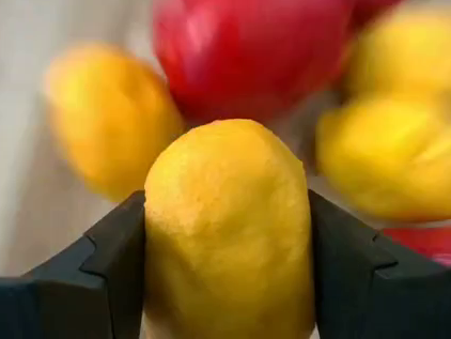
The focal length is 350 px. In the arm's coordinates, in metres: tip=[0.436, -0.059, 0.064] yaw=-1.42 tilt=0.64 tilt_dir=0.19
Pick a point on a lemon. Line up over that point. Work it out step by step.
Lemon: at (227, 234)
Going straight down, the gripper lands at: (221, 209)
Error right in the picture ≈ 0.000 m
Error up in the picture ≈ -0.009 m
Picture right, in the arm's axes = (cos(yaw), sin(yaw)) = (cos(-1.42), sin(-1.42)) = (0.150, -0.989)
Picture up, in the arm's axes = (-sin(yaw), cos(yaw)) = (0.989, 0.150)
Move = error right * picture right + error up * picture up = 0.000 * (0.150, -0.989) + (-0.009) * (0.989, 0.150) = (-0.009, -0.001) m
New position = tip + move = (0.436, -0.059) + (-0.009, -0.001) = (0.427, -0.060) m
Distance to move = sqrt((-0.009)^2 + (-0.001)^2) = 0.009 m
Lined up to begin with (within 0.02 m)? 0.009 < 0.02, so yes
